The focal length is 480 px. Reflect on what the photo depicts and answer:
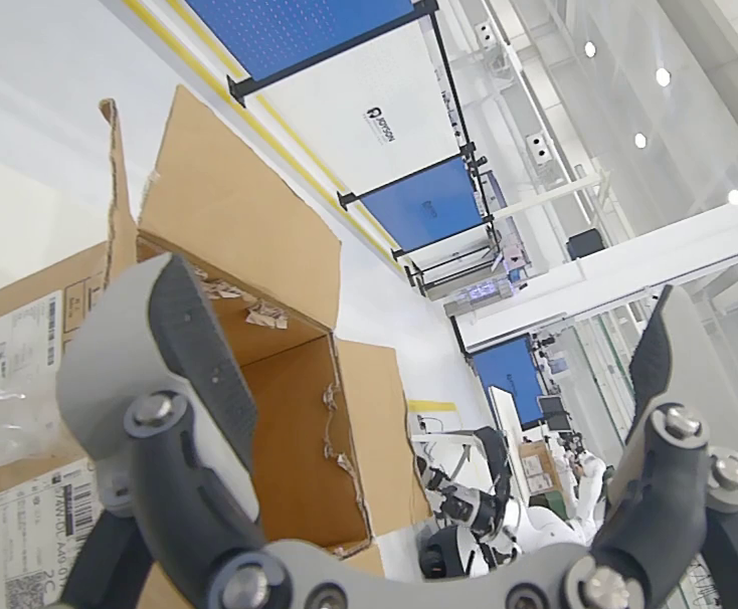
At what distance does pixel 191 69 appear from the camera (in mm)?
2181

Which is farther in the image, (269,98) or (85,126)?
(269,98)

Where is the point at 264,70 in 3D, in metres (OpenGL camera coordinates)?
(-0.551, 1.235, -2.509)

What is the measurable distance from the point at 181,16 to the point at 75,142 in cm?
110.5

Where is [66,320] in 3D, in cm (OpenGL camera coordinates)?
(-19.3, -0.9, -32.6)

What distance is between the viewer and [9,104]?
1.257 meters

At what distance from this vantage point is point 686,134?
540.4cm

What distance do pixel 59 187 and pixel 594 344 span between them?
22.004ft

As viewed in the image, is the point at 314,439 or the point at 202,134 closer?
the point at 202,134

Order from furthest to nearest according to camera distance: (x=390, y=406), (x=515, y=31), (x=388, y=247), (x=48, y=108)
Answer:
(x=515, y=31) → (x=388, y=247) → (x=48, y=108) → (x=390, y=406)

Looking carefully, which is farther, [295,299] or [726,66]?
[726,66]

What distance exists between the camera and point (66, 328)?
324 millimetres

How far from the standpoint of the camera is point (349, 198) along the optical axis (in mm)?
3730

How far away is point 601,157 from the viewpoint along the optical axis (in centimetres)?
647.0

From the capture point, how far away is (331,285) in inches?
23.46

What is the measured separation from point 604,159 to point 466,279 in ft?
9.803

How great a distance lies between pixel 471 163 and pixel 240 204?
3.421 metres

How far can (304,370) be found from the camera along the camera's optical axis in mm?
584

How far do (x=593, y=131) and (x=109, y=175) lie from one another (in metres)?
6.834

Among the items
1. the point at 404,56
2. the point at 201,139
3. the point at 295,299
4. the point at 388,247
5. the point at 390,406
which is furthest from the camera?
the point at 388,247

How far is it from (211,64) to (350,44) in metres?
0.698

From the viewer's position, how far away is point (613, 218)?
639.7 centimetres

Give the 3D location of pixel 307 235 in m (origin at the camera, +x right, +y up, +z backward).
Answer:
(-0.067, 0.078, -0.544)
